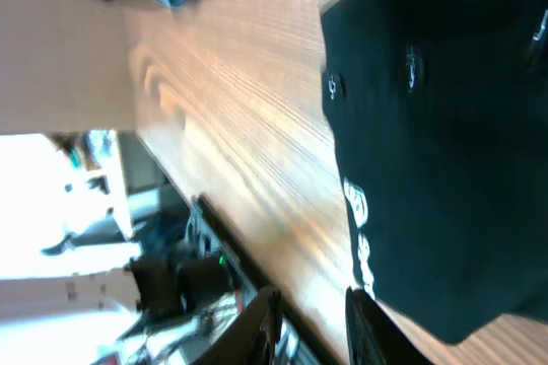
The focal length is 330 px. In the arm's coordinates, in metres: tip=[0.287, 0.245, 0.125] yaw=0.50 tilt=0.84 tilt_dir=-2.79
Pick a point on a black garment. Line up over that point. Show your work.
Black garment: pixel (482, 101)
Where the gripper would land: (477, 204)
Offset right in the picture ≈ -0.007 m
Offset up in the picture ≈ 0.049 m
Picture right, in the arm's axes = (cos(yaw), sin(yaw)) = (cos(0.50), sin(0.50)) = (0.878, 0.479)
Picture up, in the arm's axes = (-sin(yaw), cos(yaw)) = (-0.479, 0.878)
Move = offset right × picture right + offset up × picture up = -0.007 × (0.878, 0.479) + 0.049 × (-0.479, 0.878) = (-0.030, 0.040) m
Target = tip + move = (0.287, 0.245) + (-0.030, 0.040) = (0.257, 0.285) m
Distance to move = √((-0.030)² + 0.040²) = 0.050 m
Lined up already (within 0.02 m)? 0.050 ≥ 0.02, so no
